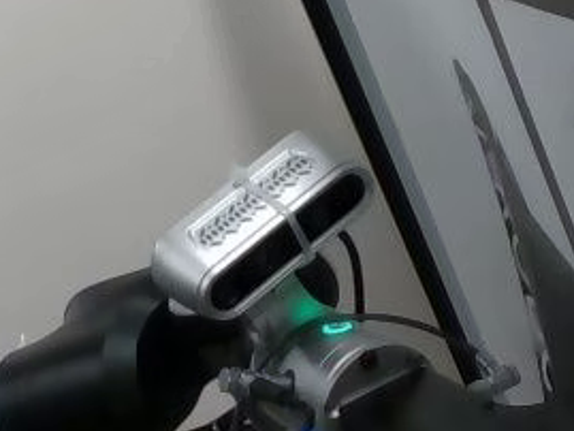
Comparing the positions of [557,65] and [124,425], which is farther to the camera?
[124,425]

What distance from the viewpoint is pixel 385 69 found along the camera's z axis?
80.7 centimetres

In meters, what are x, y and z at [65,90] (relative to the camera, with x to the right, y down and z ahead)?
(-0.190, -0.107, 1.106)

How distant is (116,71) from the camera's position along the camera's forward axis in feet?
3.624

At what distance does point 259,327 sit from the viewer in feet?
2.009

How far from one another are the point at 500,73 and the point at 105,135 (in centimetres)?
66.1

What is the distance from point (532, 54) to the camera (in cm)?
43.0

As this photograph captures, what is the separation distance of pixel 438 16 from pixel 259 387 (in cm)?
18.9

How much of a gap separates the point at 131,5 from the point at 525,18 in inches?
28.35

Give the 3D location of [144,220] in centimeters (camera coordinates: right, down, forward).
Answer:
(-12.4, 0.5, 111.7)

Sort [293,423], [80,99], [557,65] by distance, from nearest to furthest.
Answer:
[557,65]
[293,423]
[80,99]

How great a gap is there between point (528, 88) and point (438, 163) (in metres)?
0.332

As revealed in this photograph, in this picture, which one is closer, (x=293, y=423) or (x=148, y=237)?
(x=293, y=423)

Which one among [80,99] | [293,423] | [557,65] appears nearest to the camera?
[557,65]

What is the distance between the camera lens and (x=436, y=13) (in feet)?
1.880

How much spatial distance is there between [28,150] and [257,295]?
56.8 cm

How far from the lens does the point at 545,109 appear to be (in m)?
0.446

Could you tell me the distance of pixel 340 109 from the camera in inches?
43.76

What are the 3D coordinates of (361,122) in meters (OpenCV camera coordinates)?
(0.056, -0.070, 0.966)

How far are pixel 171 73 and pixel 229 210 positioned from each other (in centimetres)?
51.5

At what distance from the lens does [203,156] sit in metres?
1.112

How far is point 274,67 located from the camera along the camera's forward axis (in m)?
1.105
